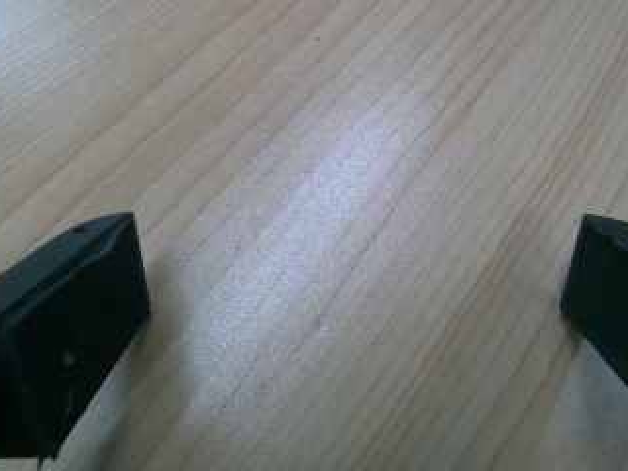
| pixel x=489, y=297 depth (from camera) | 0.098 metres |
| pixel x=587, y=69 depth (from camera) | 0.123 metres |
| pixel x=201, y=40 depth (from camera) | 0.129 metres |
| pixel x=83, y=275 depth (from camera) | 0.068 metres |
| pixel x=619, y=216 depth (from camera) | 0.105 metres |
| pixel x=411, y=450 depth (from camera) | 0.086 metres |
